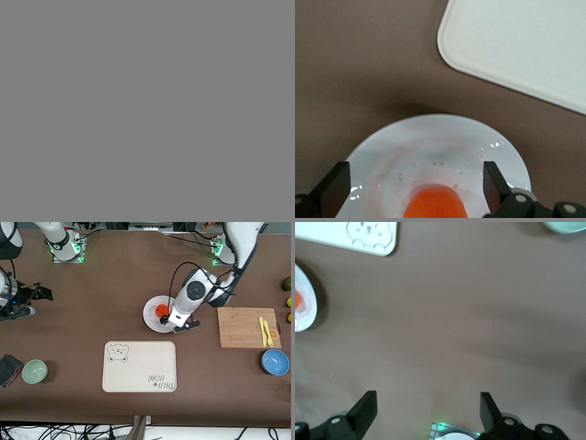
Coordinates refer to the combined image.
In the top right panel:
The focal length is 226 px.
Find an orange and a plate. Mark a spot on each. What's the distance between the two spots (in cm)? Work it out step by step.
Orange: at (434, 202), depth ~ 24.4 cm
Plate: at (383, 147), depth ~ 25.4 cm
Gap across the image ~ 8.2 cm
Depth gap = 25.4 - 24.4 = 1.0 cm
Total distance = sqrt(gap across the image**2 + depth gap**2) = sqrt(8.2**2 + 1.0**2) = 8.3 cm
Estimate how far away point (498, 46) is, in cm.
25.7
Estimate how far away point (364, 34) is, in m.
0.241
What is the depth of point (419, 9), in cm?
24.3
